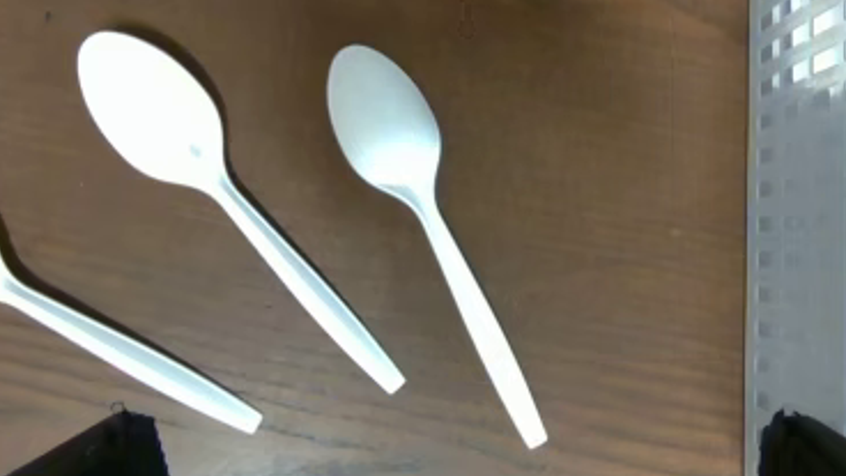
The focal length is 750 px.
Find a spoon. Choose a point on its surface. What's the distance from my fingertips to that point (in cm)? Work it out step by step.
Where the fingertips would meet: at (446, 454), depth ≈ 9.5 cm
Spoon: at (385, 123), depth ≈ 28.6 cm
Ahead = object depth - fingertip depth = 28.6 - 9.5 = 19.1 cm
Right of the fingertips ≈ -2.5 cm
Down from the fingertips ≈ -5.9 cm
Distance = √(ahead² + right² + down²) = √(19.1² + (-2.5)² + (-5.9)²) = 20.1 cm
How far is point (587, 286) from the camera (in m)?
0.296
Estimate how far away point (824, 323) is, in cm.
23.6
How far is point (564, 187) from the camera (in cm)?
29.8
